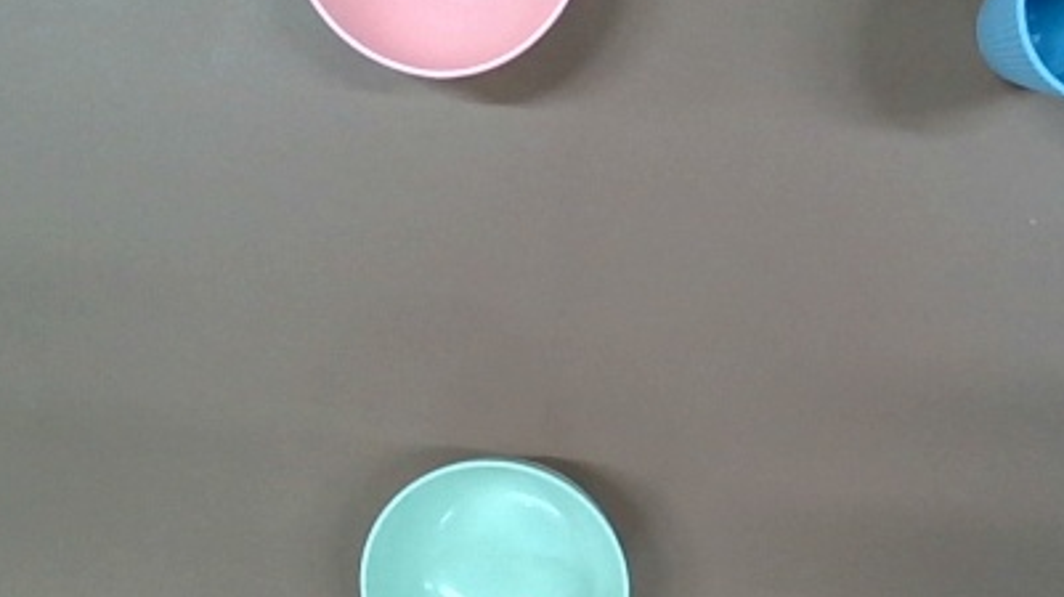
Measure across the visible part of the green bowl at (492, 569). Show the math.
True size ≈ 13.6 cm
Edge pixels: (362, 586), (627, 586)
Size in pixels = 627 - 362 = 265 px
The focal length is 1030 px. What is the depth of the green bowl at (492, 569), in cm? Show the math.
Distance from the camera = focal length · true size / size in pixels = 1030 · 13.6 / 265 = 52.9 cm
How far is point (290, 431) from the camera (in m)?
0.56
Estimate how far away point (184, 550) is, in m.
0.57
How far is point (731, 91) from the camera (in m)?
0.52
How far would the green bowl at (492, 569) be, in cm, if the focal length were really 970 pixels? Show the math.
Distance from the camera = focal length · true size / size in pixels = 970 · 13.6 / 265 = 49.8 cm
